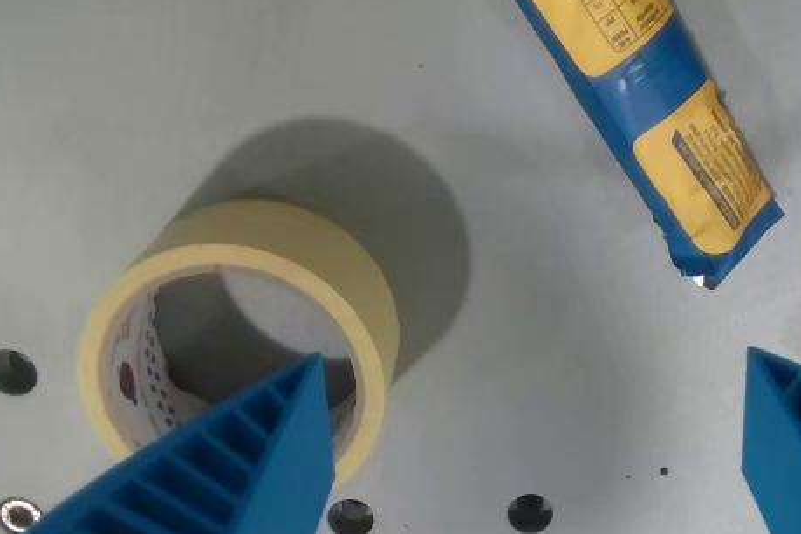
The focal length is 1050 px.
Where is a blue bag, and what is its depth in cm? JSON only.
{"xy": [651, 93], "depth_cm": 31.8}
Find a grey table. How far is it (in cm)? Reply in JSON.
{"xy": [555, 372], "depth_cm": 38.8}
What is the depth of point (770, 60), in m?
0.342
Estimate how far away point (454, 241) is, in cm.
36.6
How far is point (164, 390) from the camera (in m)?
0.373
